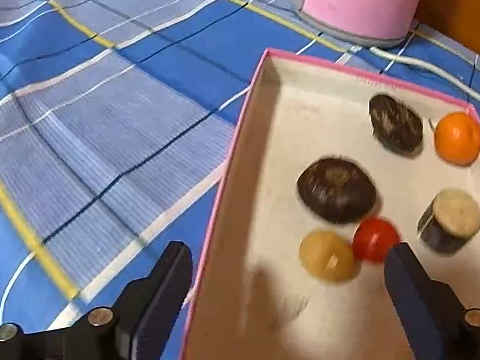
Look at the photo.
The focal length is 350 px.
- After turning this image a quarter turn clockwise, is the orange at x=458, y=137 above or below the pale yellowish fruit at x=326, y=256?
= below
- After a 180-degree roll of the camera about its lens axis, is the pale yellowish fruit at x=326, y=256 pictured to the left or right of the orange at x=458, y=137?
= right
